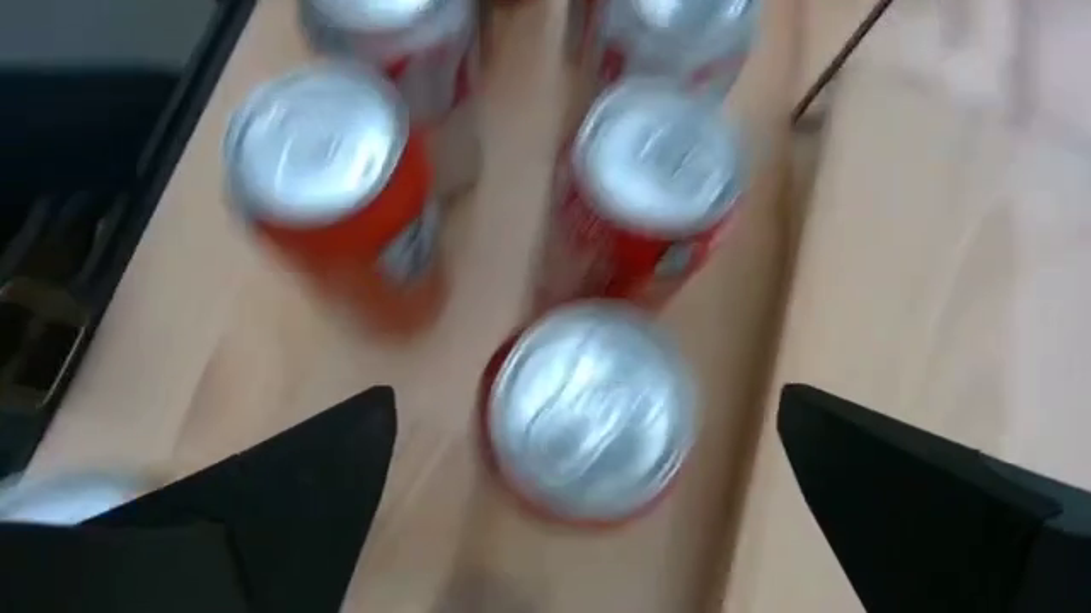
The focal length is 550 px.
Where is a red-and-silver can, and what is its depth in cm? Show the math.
Position in the image: (650, 172)
Edge pixels: (626, 299), (667, 81)
Size in the image = √((667 − 626)² + (299 − 81)²) = 222 px
Physical size ≈ 7.5 cm
Distance = focal length × physical size ÷ size in the image = 550 × 7.5 ÷ 222 = 18.6 cm
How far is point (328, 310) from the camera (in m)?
0.274
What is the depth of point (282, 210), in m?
0.161
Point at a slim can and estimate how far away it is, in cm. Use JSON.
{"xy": [665, 40], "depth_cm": 19.7}
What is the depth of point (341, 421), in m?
0.087
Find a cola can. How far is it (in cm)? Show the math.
Position in the image: (588, 385)
Edge pixels: (588, 302), (588, 527)
Size in the image = 527 − 302 = 225 px
Physical size ≈ 6.0 cm
Distance = focal length × physical size ÷ size in the image = 550 × 6.0 ÷ 225 = 14.7 cm
